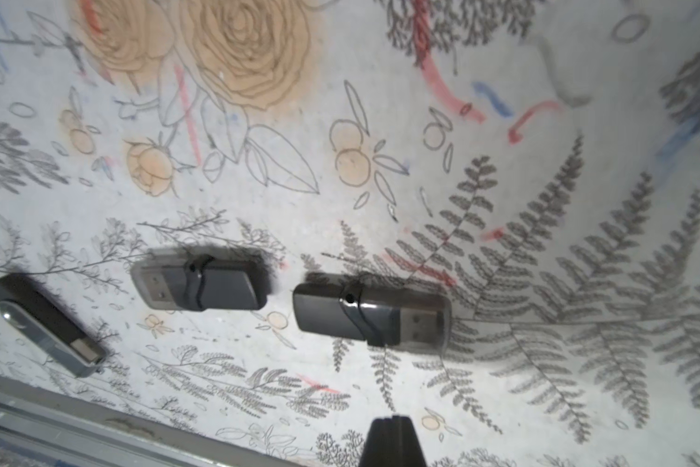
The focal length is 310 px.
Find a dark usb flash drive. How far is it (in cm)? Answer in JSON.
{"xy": [28, 311], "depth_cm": 14.3}
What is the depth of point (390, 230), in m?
0.097
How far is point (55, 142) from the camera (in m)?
0.111
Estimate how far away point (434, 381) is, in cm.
12.0
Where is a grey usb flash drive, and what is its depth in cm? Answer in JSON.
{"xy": [399, 319], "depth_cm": 10.2}
